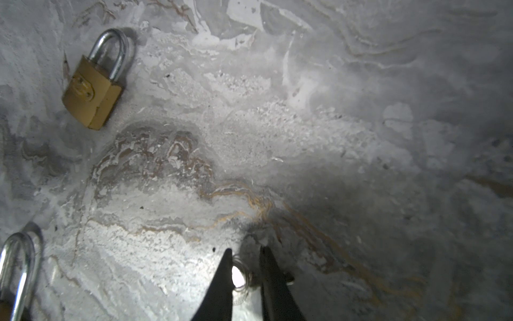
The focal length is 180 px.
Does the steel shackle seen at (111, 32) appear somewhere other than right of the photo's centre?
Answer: yes
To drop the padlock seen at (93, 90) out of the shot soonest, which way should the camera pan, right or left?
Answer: right
